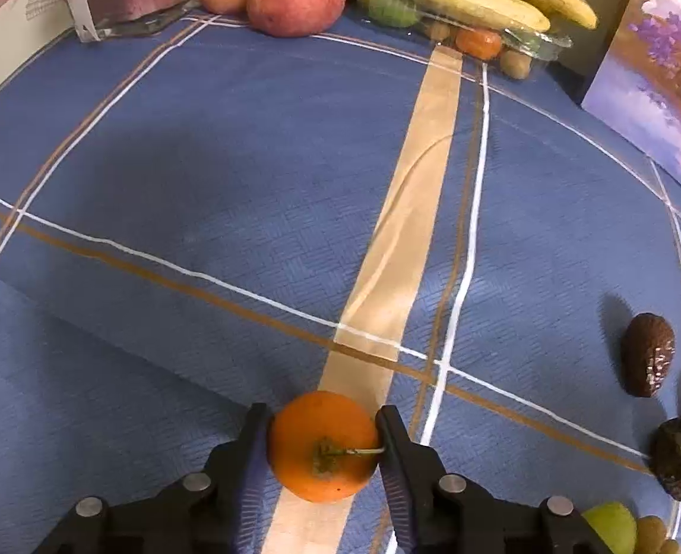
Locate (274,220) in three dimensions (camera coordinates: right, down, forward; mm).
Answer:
(-29, -25, 158)

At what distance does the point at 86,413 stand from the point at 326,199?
0.456 ft

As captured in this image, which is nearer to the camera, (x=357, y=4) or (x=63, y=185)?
(x=63, y=185)

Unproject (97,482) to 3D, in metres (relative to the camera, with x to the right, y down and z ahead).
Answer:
(-0.092, 0.076, 0.099)

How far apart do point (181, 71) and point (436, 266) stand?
212 millimetres

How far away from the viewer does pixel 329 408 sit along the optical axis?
0.322 feet

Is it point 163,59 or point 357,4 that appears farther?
point 357,4

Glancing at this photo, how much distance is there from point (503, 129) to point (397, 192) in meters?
0.107

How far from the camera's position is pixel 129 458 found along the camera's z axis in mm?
106

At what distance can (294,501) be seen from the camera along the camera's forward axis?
0.109 metres

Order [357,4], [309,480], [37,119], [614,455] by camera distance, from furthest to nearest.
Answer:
[357,4] → [37,119] → [614,455] → [309,480]

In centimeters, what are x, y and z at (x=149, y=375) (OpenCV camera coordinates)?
(-7.2, 3.6, 12.1)

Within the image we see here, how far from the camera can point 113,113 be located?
18.5cm

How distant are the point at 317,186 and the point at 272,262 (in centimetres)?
4.6

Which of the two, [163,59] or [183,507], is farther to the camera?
[163,59]

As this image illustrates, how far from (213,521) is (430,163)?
18.4 centimetres

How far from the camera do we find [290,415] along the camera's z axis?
96 millimetres

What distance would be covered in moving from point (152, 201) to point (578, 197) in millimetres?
247

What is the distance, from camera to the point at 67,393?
0.367 ft

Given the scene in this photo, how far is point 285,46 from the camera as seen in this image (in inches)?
9.10

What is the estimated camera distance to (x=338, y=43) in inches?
9.42

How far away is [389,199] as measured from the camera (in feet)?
0.560

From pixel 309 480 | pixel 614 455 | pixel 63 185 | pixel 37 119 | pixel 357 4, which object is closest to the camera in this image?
pixel 309 480
